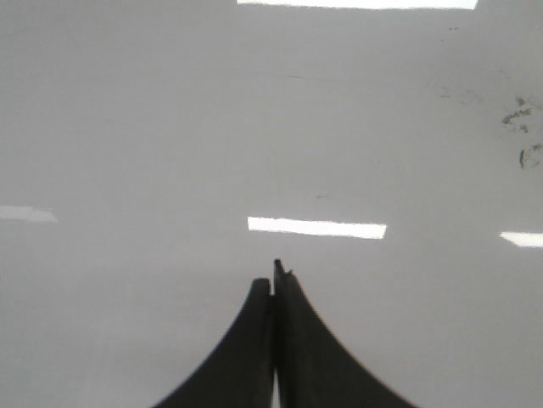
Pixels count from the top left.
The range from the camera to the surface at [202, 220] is 33.0 cm.
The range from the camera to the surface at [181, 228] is 33.0 cm.
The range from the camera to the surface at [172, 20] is 35.5 cm.
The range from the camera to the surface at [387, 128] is 33.5 cm.
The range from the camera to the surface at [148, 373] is 31.5 cm.
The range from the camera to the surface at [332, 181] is 33.1 cm.
